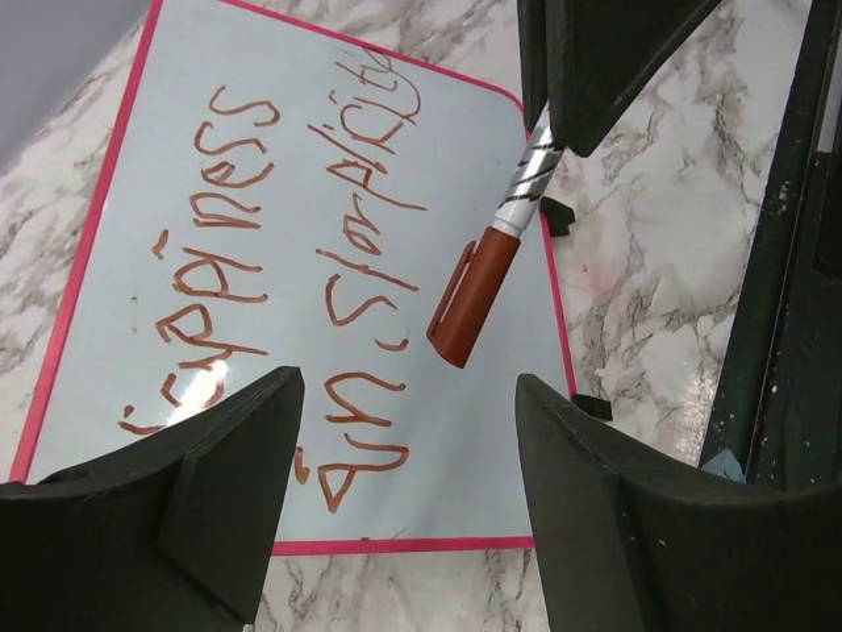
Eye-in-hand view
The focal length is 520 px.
the slim pale marker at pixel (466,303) ahead of fingertips along the approach axis ... 1.8 cm
the board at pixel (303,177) ahead of fingertips along the approach axis ... 18.5 cm
the board horizontal side vs hand ... left
